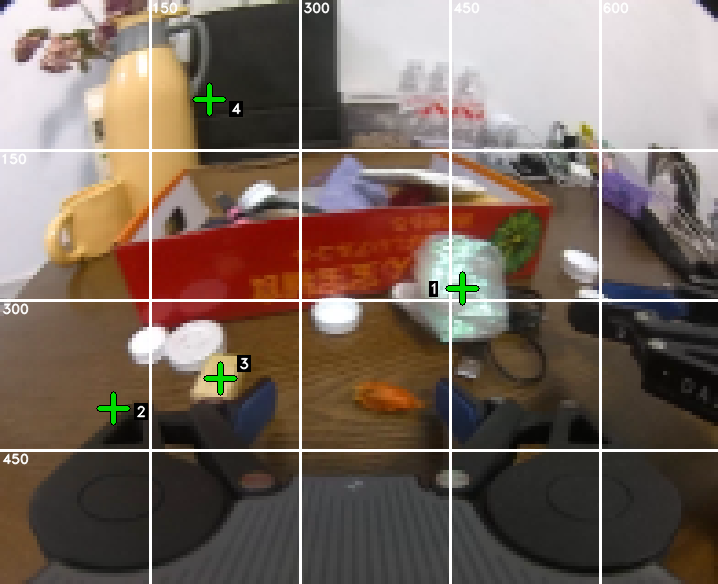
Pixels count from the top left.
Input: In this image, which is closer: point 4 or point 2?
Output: Point 2.
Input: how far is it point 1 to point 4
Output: 52.5 cm.
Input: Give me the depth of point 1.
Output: 17.3 cm.
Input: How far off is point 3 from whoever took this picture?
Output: 16.4 cm.
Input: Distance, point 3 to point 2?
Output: 7.8 cm.
